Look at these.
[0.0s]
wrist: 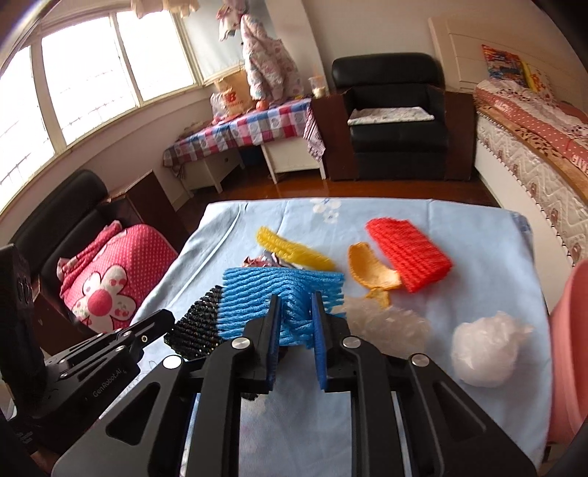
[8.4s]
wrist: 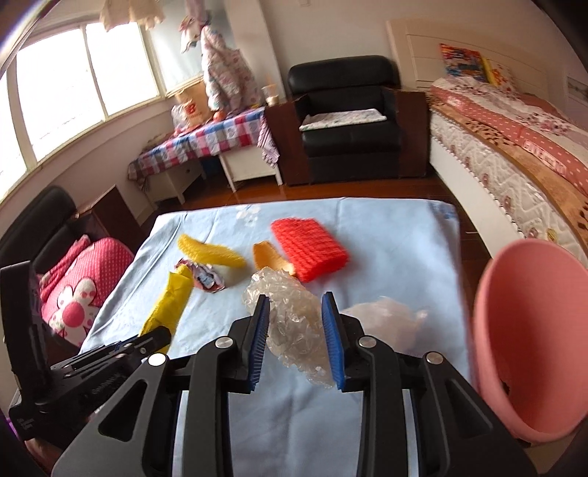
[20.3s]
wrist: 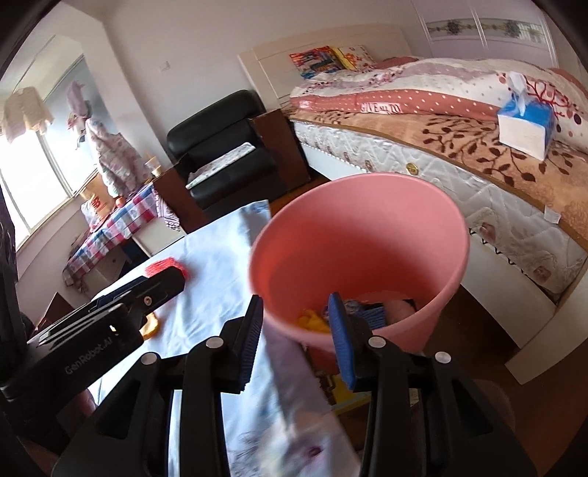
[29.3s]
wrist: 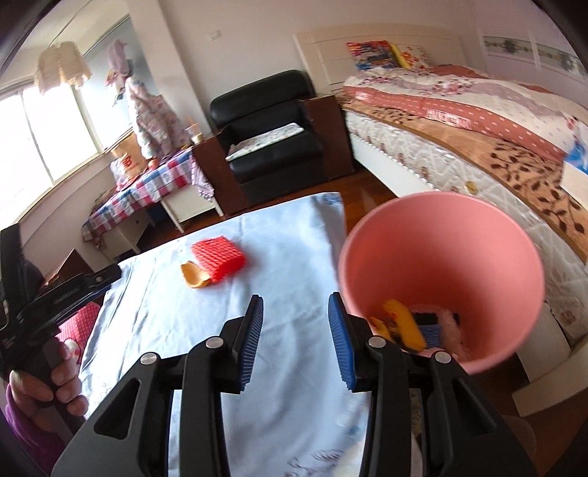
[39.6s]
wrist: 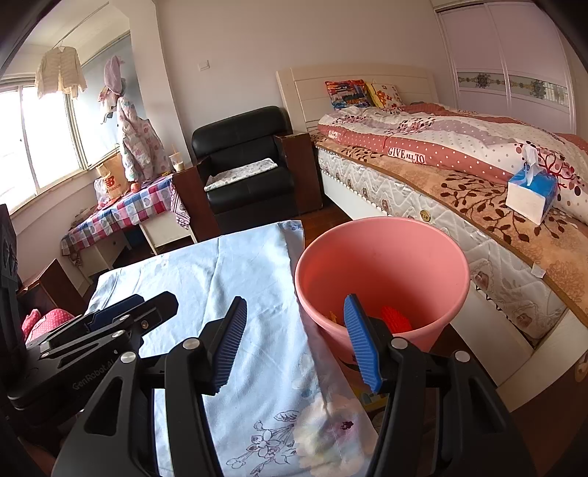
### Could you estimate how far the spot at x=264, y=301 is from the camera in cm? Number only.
30.9

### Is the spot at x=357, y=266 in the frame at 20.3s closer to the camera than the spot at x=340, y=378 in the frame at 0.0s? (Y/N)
N

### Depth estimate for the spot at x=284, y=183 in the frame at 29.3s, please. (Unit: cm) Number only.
139.1

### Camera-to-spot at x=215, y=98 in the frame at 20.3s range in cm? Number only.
159.5

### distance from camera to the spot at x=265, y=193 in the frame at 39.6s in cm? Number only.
140.5

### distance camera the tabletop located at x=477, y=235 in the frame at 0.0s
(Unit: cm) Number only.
21.2

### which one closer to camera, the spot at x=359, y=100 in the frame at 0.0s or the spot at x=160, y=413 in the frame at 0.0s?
spot at x=160, y=413 in the frame at 0.0s

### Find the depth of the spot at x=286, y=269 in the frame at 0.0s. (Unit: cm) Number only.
15.2

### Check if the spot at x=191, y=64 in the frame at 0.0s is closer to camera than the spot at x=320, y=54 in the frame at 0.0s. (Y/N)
N

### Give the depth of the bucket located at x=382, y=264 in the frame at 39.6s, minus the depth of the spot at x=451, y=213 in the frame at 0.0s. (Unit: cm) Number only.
13.6

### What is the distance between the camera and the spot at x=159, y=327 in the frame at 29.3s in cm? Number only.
28.2

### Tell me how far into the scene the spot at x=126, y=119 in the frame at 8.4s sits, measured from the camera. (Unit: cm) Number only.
135.6

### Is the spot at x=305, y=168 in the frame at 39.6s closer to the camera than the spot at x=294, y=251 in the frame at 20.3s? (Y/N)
N

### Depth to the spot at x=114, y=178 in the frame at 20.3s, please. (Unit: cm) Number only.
127.9

